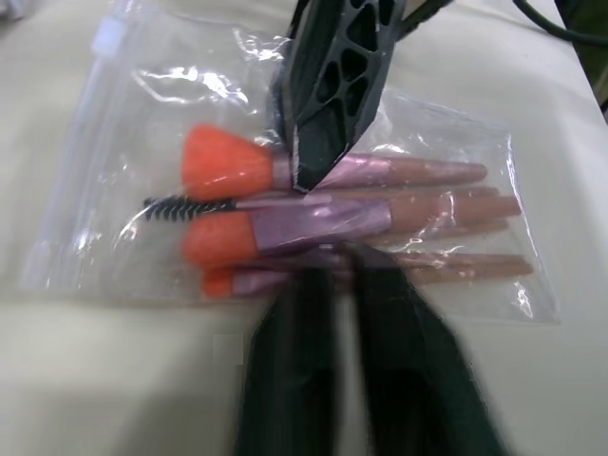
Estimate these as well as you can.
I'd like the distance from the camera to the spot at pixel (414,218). ~11.0 cm
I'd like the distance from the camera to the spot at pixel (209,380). ~8.5 cm
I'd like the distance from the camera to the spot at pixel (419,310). ~6.8 cm
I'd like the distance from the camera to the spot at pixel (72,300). ~9.0 cm
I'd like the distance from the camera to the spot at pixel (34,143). ~11.5 cm
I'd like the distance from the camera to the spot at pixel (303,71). ~9.8 cm
